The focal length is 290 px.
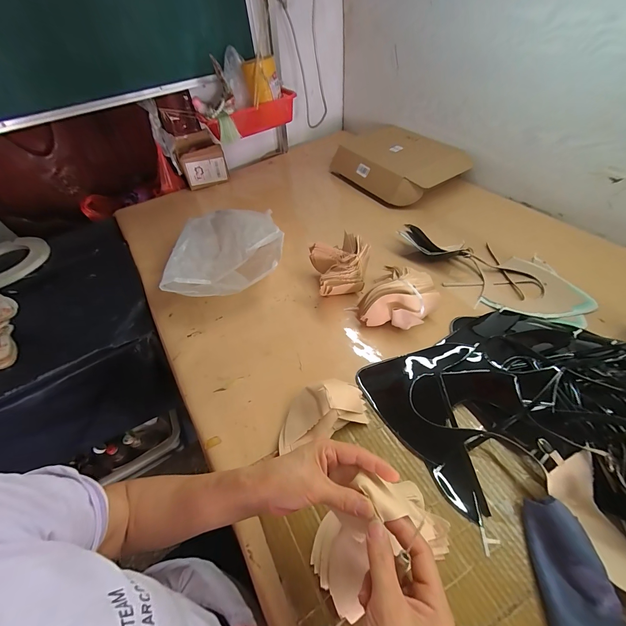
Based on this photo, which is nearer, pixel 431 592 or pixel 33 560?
pixel 33 560

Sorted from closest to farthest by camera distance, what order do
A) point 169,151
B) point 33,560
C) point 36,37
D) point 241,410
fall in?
point 33,560
point 241,410
point 36,37
point 169,151

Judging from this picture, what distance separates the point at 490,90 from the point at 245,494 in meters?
1.081

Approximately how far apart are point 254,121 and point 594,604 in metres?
1.208

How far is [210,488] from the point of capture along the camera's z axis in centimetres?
30.7

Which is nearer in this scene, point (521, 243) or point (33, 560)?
point (33, 560)

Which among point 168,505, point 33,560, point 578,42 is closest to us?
point 33,560

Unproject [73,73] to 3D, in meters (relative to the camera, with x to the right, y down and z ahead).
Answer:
(-0.658, -0.658, 0.787)

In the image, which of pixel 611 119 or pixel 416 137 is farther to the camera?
pixel 416 137

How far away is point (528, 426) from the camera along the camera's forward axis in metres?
0.414

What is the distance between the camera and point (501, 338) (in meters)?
0.511

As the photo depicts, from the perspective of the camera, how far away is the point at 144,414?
1002 mm

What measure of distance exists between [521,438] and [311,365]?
1.129 feet

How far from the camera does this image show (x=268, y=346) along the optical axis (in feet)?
1.941

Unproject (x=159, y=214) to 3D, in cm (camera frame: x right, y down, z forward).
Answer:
(-54.7, -35.1, 102.0)

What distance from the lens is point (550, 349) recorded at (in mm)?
480

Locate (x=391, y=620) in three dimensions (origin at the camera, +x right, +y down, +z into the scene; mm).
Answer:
(57, 223, 207)

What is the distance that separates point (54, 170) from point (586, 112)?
5.290ft

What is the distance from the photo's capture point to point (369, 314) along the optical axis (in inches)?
22.76

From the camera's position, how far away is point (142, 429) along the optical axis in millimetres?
1098

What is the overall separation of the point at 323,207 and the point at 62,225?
1020 mm

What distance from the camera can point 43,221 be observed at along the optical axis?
3.583 feet

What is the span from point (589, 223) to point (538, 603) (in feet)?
2.754
